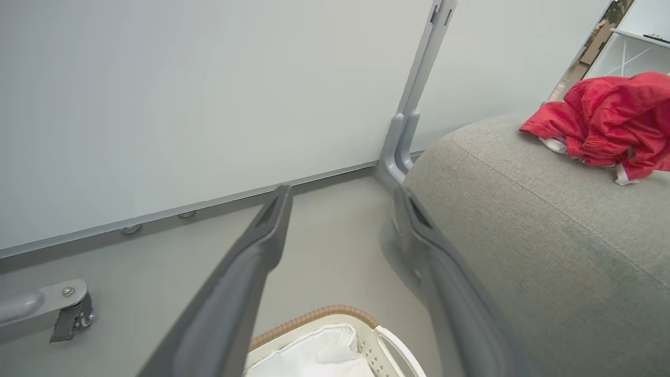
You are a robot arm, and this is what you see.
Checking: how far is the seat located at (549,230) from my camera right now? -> around 0.32m
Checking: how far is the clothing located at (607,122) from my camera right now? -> around 0.33m
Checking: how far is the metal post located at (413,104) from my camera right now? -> around 0.71m
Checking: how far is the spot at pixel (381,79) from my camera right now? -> around 0.59m
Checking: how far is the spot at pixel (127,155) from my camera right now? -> around 0.40m
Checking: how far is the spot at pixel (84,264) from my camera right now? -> around 0.46m
